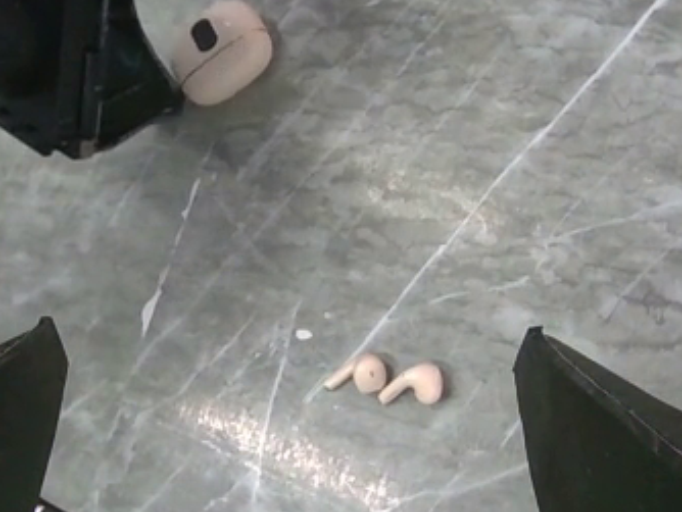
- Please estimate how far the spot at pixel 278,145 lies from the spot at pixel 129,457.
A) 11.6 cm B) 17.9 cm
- B
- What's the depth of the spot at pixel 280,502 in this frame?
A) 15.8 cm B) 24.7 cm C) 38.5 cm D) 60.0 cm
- C
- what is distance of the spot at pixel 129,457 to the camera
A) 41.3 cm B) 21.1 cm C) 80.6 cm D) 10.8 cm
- A
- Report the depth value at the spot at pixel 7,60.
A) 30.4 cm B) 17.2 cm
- A
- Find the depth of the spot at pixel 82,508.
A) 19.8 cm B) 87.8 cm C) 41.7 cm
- C
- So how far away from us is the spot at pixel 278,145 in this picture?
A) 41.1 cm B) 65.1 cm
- A
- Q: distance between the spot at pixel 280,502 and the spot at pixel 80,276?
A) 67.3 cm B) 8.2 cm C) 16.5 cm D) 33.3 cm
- C
